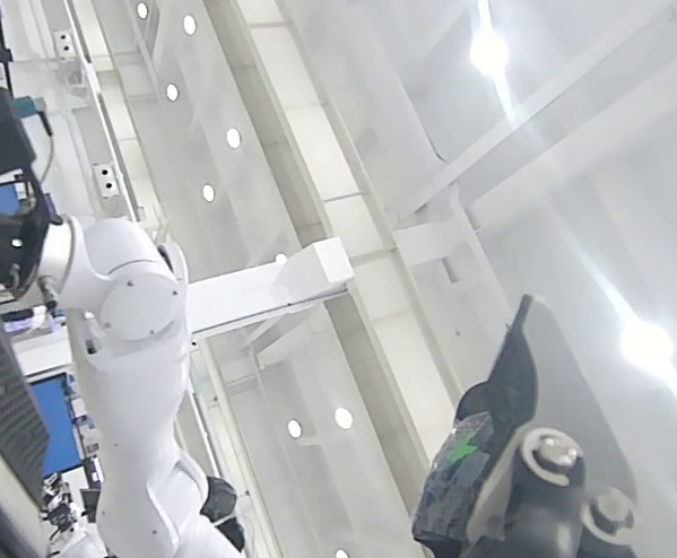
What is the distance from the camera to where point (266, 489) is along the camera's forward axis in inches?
265.17

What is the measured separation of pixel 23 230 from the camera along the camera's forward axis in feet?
1.228

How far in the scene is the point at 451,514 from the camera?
1.868 ft

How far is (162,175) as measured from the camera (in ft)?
22.450

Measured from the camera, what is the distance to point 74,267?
40.2 centimetres
